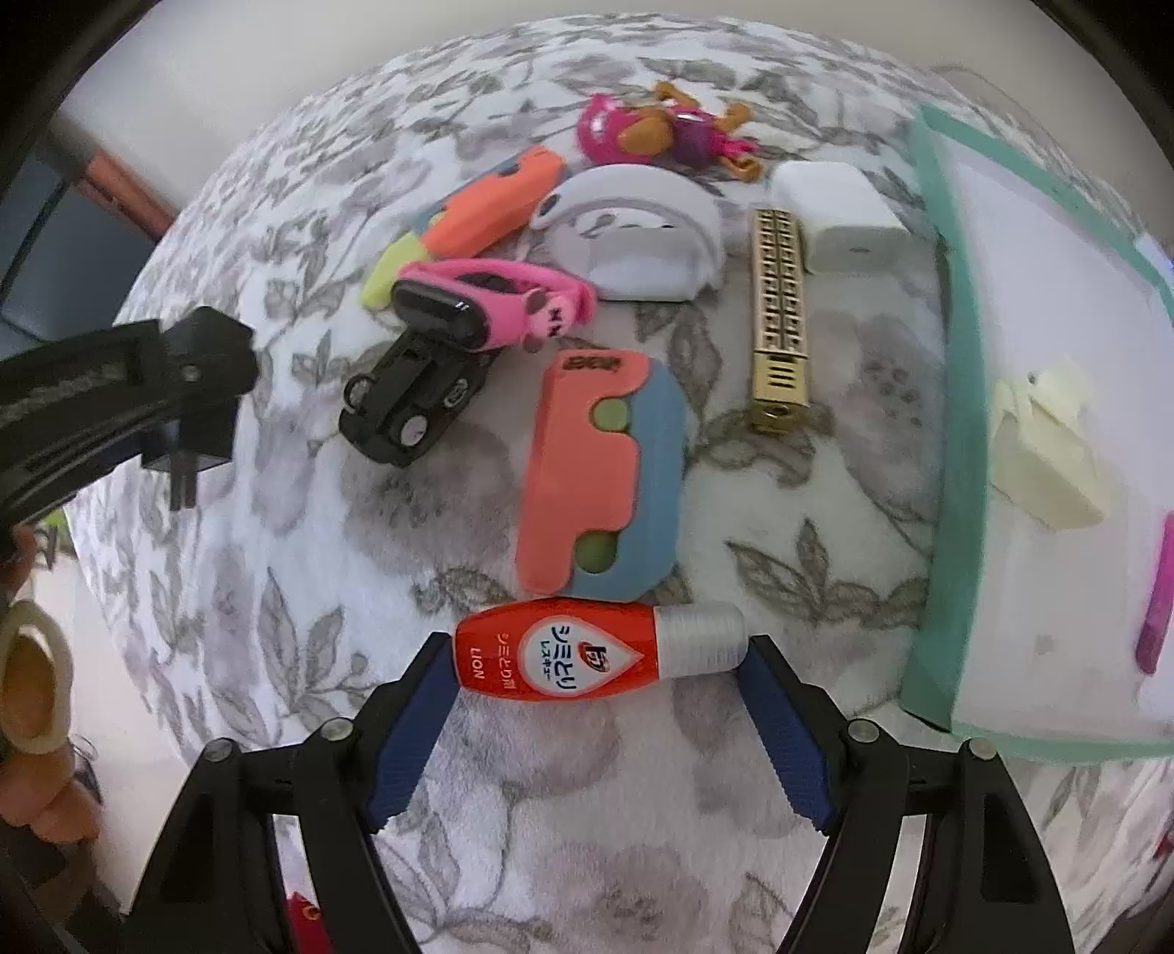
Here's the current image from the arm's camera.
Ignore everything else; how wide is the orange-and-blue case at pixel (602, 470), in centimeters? About 4 cm.
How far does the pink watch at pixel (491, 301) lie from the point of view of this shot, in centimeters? About 12 cm.
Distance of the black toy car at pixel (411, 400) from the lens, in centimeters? About 13 cm.
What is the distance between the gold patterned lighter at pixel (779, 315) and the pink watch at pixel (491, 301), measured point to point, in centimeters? About 8 cm.
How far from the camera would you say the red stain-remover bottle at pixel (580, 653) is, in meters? About 0.11 m.
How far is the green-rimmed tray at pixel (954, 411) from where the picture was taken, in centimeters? About 11 cm.
